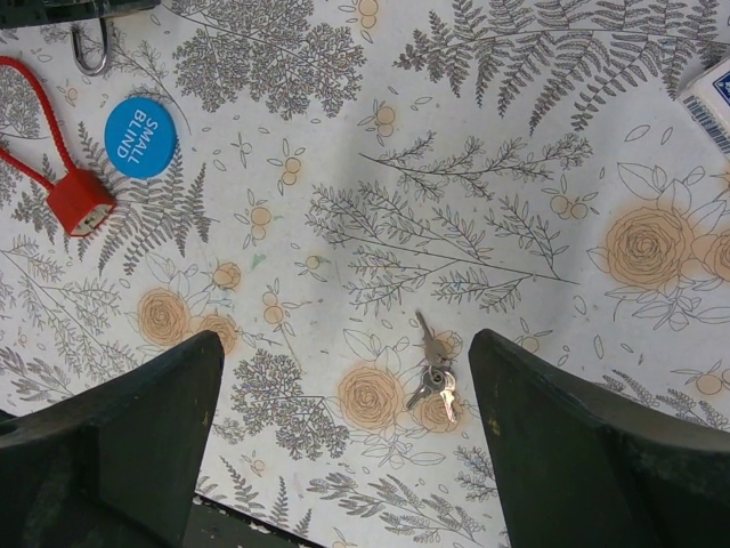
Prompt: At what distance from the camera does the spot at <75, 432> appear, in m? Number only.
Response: 0.072

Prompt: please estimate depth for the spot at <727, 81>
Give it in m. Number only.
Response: 0.225

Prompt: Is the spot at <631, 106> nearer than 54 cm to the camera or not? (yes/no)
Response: yes

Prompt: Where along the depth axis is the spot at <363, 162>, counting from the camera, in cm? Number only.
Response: 28.3

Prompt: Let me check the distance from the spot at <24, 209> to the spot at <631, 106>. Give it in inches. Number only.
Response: 15.2

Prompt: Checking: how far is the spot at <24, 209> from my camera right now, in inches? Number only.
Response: 13.3

